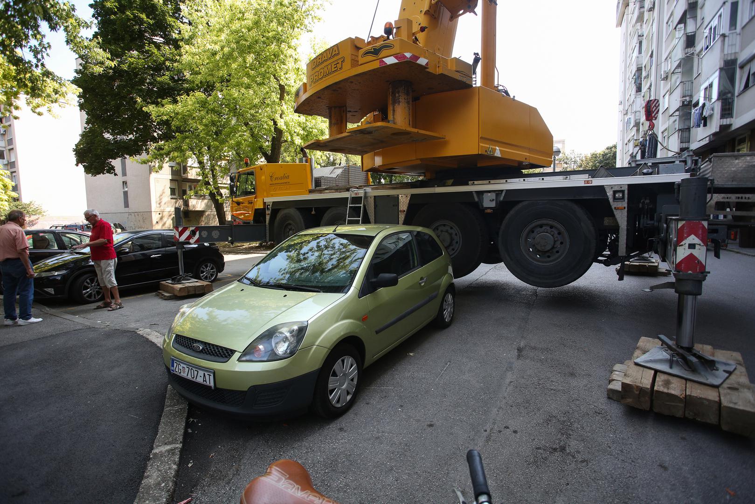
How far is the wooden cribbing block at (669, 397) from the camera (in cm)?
297.7
